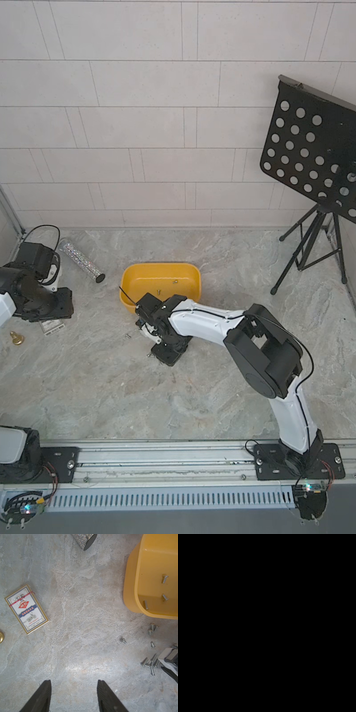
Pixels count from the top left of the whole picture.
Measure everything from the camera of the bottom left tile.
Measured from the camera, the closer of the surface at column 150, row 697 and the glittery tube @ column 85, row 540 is the glittery tube @ column 85, row 540.
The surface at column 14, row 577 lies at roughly 20.5 centimeters from the camera.
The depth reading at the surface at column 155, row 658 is 28.8 centimeters.
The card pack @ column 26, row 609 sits 20.0 centimeters from the camera.
